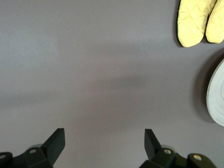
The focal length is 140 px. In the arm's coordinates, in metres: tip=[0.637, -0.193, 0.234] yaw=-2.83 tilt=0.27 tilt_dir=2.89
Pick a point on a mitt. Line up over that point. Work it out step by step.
Mitt: at (197, 21)
Going straight down, the gripper lands at: (90, 89)
Gap right in the picture ≈ 0.318 m
Gap up in the picture ≈ 0.188 m
Picture right, in the arm's axes = (cos(yaw), sin(yaw)) = (cos(-2.83), sin(-2.83)) = (-0.952, -0.307)
Picture up, in the arm's axes = (-sin(yaw), cos(yaw)) = (0.307, -0.952)
Move = gap right × picture right + gap up × picture up = 0.318 × (-0.952, -0.307) + 0.188 × (0.307, -0.952) = (-0.245, -0.277) m
Goal = tip + move = (0.637, -0.193) + (-0.245, -0.277) = (0.392, -0.470) m
Distance to move = √((-0.245)² + (-0.277)²) = 0.370 m
Already lined up (within 0.02 m)? 0.370 ≥ 0.02, so no
